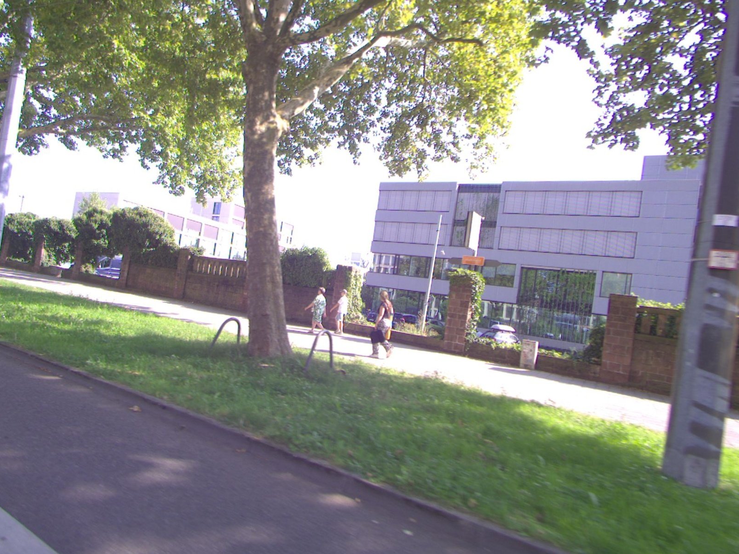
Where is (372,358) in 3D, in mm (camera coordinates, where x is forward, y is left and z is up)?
(11443, -47, -1970)

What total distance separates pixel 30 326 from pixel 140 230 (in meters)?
18.1

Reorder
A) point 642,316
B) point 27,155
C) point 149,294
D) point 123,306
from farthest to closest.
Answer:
point 27,155 → point 149,294 → point 123,306 → point 642,316

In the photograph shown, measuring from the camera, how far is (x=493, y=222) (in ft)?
165

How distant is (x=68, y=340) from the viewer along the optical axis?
685 centimetres

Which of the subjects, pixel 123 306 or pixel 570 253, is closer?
pixel 123 306

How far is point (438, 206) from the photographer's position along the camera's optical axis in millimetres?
53257

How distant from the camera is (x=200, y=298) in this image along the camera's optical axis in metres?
21.5

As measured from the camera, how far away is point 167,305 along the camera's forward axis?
17864 millimetres

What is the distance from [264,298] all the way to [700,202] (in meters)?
6.21

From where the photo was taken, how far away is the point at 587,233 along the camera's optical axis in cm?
4569

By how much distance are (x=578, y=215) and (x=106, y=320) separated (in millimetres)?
45224

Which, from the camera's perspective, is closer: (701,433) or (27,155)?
(701,433)

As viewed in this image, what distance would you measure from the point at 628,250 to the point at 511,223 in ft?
36.2

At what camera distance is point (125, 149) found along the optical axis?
2196 centimetres

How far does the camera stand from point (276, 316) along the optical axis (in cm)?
793

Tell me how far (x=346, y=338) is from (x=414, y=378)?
22.3 feet

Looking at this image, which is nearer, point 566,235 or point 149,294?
point 149,294

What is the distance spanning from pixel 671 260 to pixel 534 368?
36.0 m

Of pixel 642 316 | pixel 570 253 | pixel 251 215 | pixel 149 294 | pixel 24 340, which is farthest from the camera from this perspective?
pixel 570 253

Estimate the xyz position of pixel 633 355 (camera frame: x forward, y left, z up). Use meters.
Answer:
(13.10, -7.37, -2.12)

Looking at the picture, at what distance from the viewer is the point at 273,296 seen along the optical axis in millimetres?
7945

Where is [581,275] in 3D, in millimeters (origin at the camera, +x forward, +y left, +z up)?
(45381, -20561, 126)
